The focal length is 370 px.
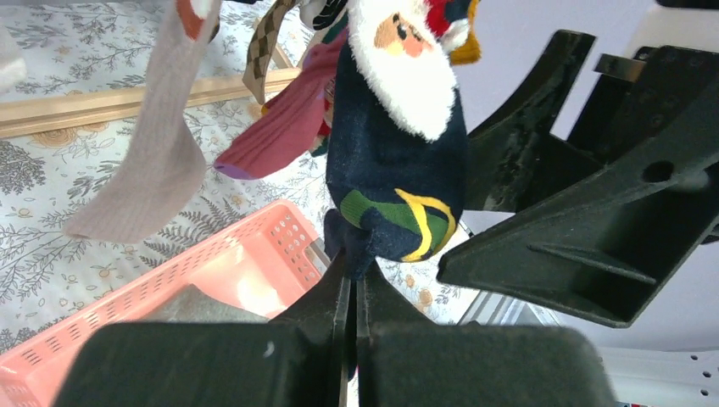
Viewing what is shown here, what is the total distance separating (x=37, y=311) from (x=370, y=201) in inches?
15.15

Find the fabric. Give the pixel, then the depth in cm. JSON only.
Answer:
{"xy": [352, 259], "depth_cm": 11.1}

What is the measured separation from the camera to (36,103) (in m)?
0.372

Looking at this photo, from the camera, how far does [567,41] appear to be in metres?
0.177

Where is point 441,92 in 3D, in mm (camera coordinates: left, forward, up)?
(-32, 146, 46)

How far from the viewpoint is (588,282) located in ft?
0.490

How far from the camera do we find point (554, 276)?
0.146m

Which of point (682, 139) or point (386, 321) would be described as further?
point (682, 139)

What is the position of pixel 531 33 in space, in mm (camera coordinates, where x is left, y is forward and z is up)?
(-273, 579, 279)

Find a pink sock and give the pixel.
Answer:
[280,140]

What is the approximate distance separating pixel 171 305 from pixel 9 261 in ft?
0.483

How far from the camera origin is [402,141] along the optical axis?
0.143 meters

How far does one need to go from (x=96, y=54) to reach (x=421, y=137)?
0.524 m

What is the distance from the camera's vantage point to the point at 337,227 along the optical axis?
0.128 metres

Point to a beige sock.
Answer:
(143, 178)

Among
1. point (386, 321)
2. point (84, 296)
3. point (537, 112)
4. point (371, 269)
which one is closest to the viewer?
point (386, 321)

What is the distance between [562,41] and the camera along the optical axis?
180 millimetres

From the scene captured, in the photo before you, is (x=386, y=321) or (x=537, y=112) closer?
(x=386, y=321)

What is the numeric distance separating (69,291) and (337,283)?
384mm

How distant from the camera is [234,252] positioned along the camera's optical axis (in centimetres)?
45.6
